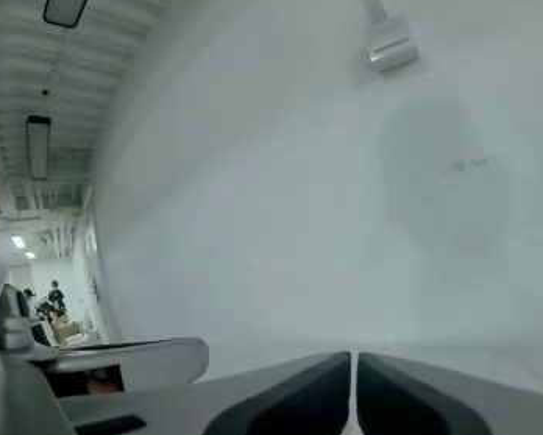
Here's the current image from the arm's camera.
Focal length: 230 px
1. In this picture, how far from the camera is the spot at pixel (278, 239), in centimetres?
It's 56.3 centimetres away.
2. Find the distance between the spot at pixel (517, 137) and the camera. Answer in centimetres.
Depth: 21.5 centimetres.
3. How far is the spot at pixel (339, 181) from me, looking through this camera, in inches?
That's 17.5 inches.
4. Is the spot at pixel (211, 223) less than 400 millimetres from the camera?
no
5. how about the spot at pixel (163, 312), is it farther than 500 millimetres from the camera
yes
